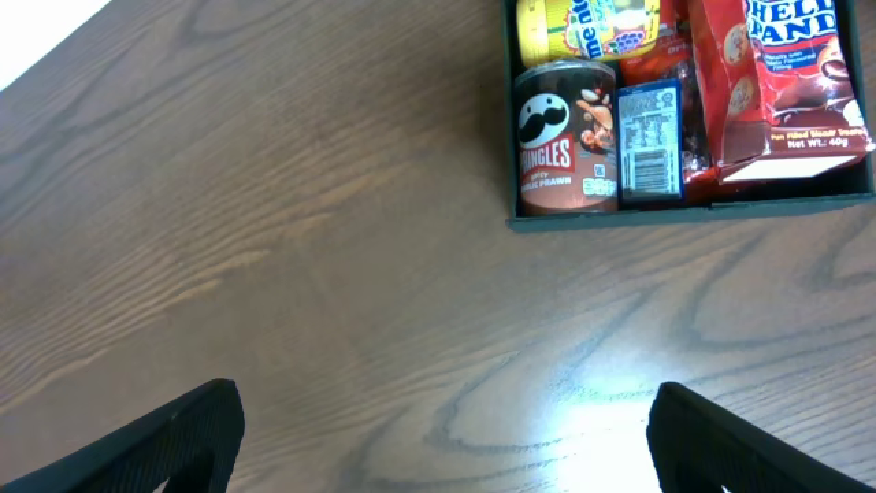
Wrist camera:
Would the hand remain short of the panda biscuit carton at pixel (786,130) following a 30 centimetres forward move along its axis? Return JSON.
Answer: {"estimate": false}
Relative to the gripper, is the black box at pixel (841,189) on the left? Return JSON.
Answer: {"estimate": false}
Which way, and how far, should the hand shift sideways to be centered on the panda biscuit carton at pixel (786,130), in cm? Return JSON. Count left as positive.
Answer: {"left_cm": -17.7}
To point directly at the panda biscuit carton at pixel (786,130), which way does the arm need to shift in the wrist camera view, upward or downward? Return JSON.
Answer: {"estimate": "up"}
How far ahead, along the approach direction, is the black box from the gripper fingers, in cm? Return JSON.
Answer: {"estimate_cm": 16.7}
